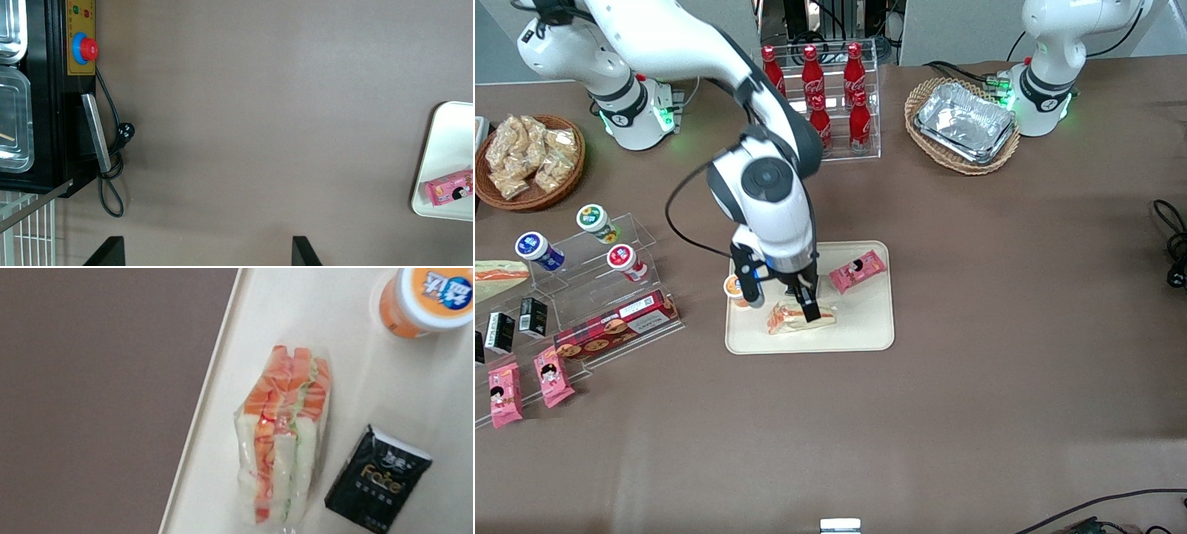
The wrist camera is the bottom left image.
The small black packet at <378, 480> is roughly 5.2 cm across.
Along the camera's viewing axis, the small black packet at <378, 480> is 30.1 cm out.
